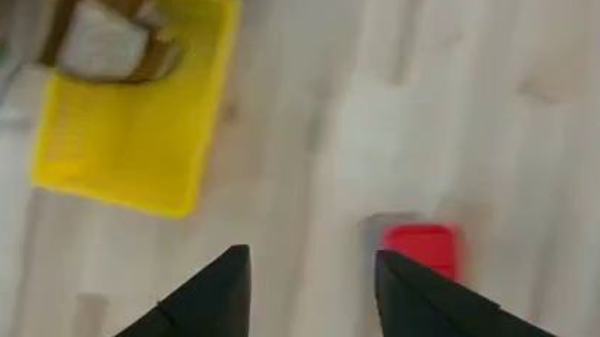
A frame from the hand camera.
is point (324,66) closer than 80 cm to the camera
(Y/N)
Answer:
Y.
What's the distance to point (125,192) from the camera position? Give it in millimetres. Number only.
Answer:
321
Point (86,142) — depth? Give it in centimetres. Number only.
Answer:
34.8
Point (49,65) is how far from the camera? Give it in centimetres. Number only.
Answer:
25.2
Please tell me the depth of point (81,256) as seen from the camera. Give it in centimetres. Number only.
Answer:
36.3
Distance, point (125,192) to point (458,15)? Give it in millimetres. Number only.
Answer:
280
